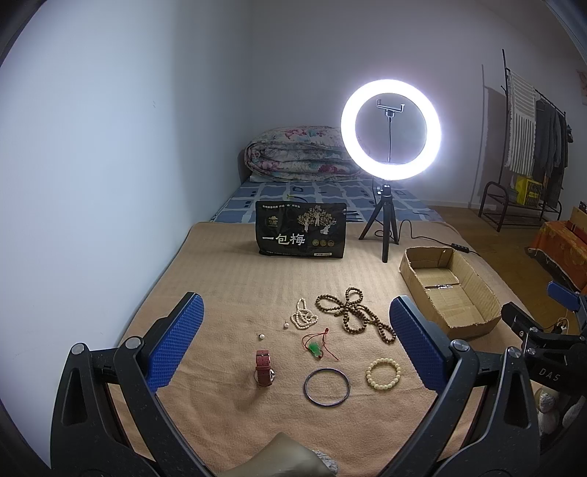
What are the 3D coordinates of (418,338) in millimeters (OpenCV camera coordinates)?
(52, 45, 77)

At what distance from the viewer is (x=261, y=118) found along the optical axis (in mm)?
1580

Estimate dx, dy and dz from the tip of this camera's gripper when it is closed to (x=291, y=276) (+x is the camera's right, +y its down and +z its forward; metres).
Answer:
(-0.008, 0.072, 0.403)

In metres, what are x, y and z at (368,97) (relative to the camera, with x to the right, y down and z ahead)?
(0.173, -0.314, 0.443)

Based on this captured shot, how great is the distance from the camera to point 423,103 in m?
0.416

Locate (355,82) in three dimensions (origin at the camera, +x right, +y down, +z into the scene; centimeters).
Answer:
(47.2, -115.3, 142.3)

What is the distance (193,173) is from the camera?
0.722 m

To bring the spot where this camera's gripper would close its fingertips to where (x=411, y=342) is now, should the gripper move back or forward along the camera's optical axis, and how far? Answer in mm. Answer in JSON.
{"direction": "back", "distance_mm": 50}

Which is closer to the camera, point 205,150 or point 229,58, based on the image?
point 205,150

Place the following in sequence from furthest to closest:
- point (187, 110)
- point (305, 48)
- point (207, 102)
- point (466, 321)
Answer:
point (305, 48) → point (207, 102) → point (187, 110) → point (466, 321)

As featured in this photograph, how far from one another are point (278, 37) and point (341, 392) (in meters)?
2.008

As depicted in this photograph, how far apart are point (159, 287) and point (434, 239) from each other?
0.845 metres

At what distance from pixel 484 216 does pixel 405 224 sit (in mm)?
1694

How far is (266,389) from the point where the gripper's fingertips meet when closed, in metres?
0.257

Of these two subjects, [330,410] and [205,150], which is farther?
[205,150]

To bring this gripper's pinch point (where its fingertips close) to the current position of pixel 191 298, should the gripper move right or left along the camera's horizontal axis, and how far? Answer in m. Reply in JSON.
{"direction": "left", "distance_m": 0.049}

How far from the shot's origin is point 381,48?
4.147 feet

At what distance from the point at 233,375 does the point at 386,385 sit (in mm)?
241

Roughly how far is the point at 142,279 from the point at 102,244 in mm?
156

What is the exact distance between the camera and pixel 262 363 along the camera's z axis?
27.6 centimetres

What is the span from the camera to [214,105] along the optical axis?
842mm

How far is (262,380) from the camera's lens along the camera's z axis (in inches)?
10.39

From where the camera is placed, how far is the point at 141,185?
443 millimetres

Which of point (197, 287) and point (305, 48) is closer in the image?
point (197, 287)

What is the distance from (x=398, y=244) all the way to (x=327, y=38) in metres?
1.642

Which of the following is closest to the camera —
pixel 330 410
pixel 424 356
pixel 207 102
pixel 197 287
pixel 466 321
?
pixel 424 356

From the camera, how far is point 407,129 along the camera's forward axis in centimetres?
46.9
